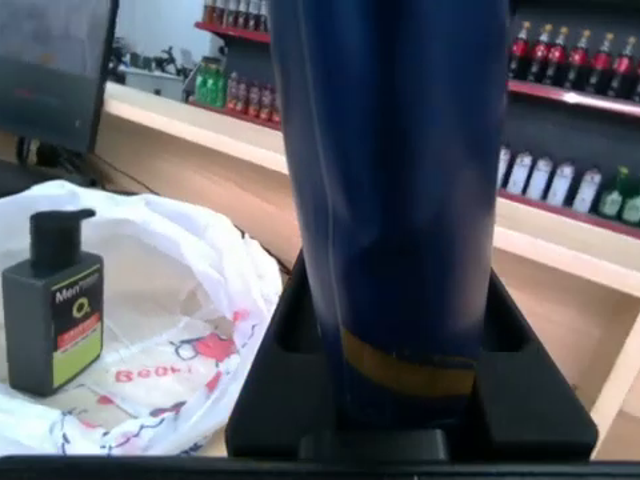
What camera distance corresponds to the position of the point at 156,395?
0.363m

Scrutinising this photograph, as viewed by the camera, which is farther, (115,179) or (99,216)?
(115,179)

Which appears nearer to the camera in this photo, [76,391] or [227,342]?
[76,391]

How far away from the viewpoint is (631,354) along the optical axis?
33.0cm

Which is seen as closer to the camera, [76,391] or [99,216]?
[76,391]

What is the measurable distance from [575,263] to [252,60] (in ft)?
7.078

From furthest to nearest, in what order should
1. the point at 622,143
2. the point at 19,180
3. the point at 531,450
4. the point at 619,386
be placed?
the point at 622,143, the point at 19,180, the point at 619,386, the point at 531,450

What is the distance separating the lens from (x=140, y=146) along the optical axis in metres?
0.769

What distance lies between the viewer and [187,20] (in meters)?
3.809

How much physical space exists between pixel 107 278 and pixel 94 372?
115mm

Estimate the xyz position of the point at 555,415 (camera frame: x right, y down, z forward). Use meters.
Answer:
(0.035, 0.026, 0.063)

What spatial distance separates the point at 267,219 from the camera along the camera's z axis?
2.134 feet

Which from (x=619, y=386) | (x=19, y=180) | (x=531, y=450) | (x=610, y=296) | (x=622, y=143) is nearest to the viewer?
(x=531, y=450)

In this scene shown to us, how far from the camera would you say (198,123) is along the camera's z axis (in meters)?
0.578

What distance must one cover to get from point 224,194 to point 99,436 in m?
0.446

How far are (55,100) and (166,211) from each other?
310mm

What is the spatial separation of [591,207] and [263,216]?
4.821 ft

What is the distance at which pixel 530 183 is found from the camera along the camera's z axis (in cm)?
167.2

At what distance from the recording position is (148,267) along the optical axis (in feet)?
1.557

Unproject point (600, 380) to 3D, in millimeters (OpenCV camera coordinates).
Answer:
(246, 124, 363)

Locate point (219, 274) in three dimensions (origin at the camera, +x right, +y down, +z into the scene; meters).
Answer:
(-0.102, 0.035, 0.456)

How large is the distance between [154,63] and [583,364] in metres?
4.484

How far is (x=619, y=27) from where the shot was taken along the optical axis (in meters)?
1.497
